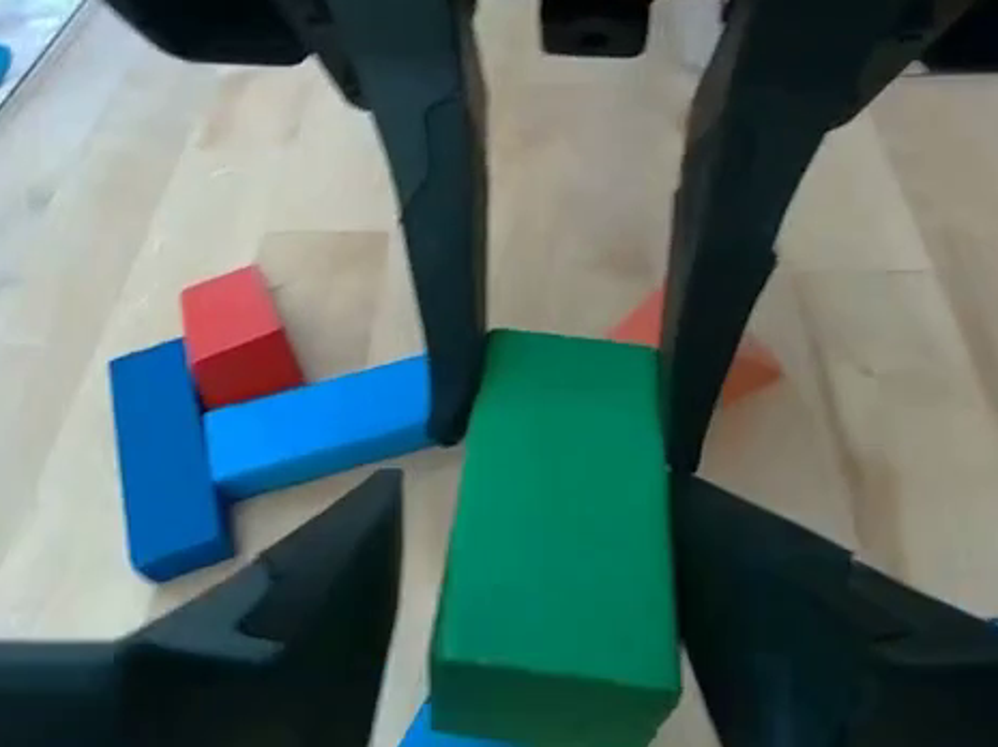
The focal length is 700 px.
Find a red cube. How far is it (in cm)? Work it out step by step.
Pixel: (237, 333)
Opposite edges: (187, 353), (283, 322)
Span in pixels = √((283 - 187)² + (353 - 322)²) = 101 px
Actual span ≈ 2.9 cm
Depth = focal length × actual span / span in pixels = 700 × 2.9 / 101 = 20.1 cm
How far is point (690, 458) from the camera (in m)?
0.10
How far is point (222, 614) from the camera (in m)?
0.06
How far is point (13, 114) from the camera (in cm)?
31.7
